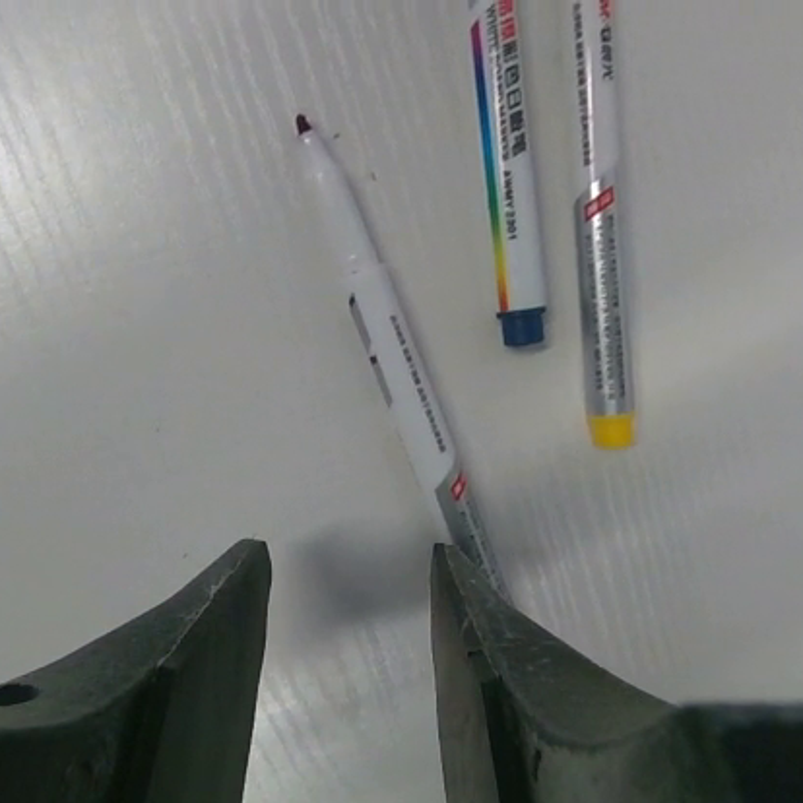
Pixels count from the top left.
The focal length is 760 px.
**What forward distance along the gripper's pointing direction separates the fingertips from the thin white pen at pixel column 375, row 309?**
4.6 cm

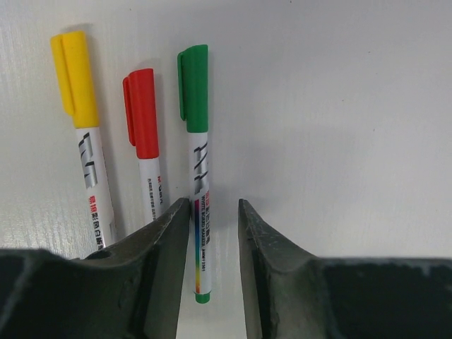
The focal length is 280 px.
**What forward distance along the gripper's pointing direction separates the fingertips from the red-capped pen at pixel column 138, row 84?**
2.9 cm

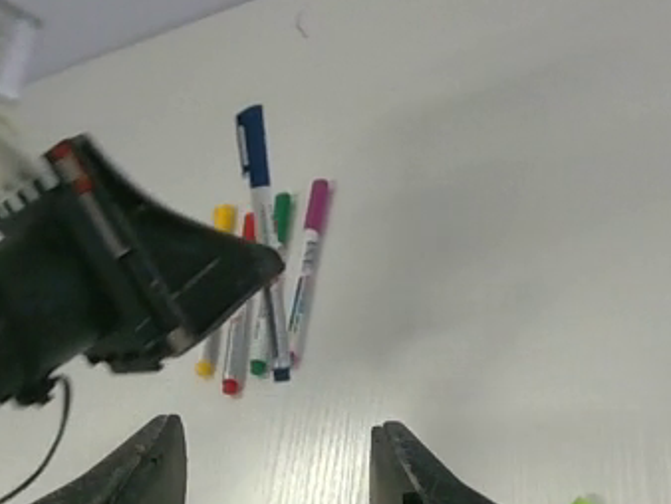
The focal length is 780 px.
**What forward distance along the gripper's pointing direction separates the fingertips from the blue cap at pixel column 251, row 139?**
24.5 cm

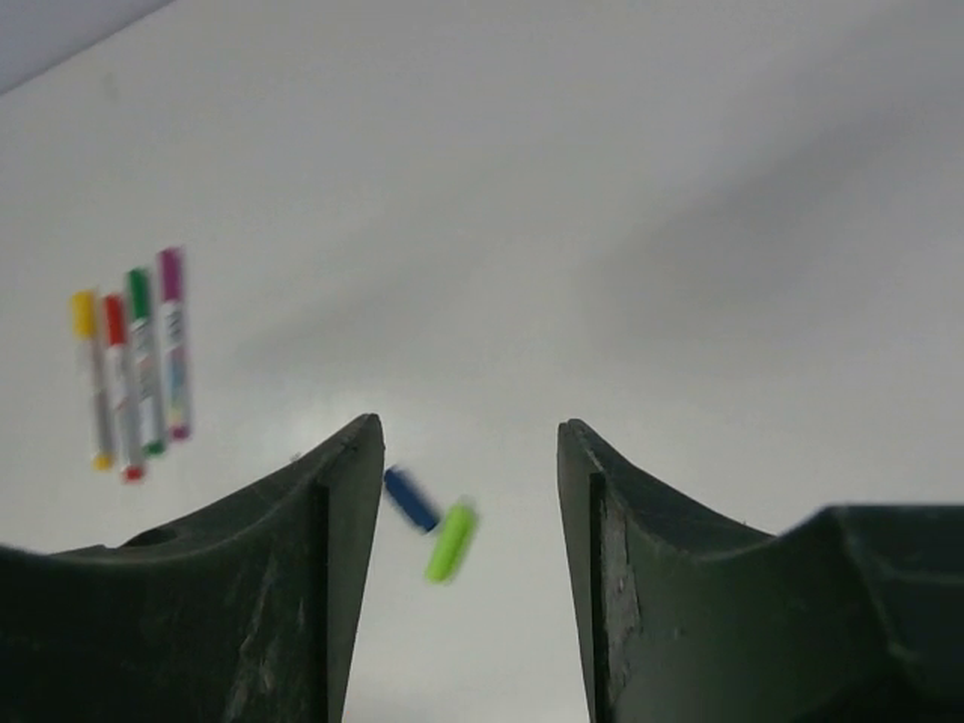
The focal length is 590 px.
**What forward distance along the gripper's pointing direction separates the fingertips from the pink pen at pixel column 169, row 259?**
24.9 cm

